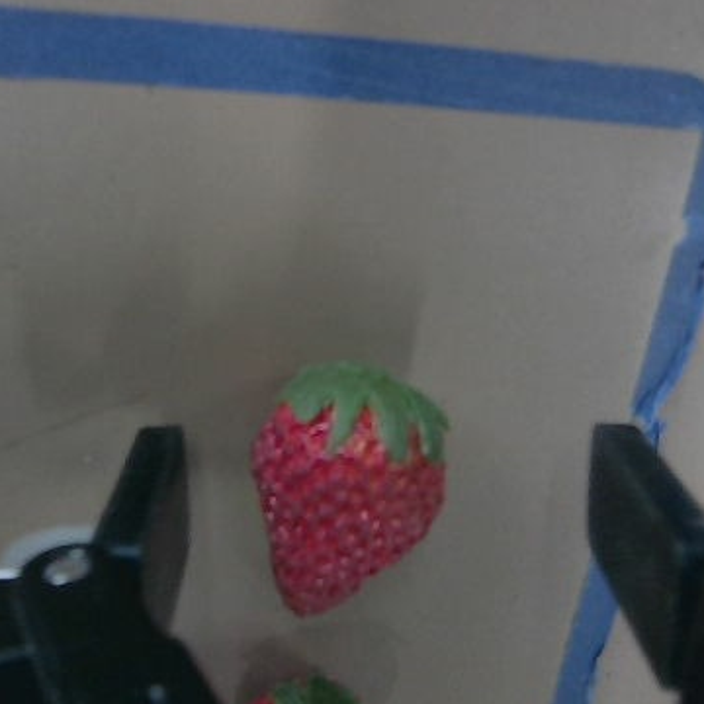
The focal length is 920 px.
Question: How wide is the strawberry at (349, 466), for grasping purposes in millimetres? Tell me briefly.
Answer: I'd estimate 29 mm.

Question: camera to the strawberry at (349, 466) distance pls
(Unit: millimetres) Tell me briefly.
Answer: It's roughly 134 mm from the lens.

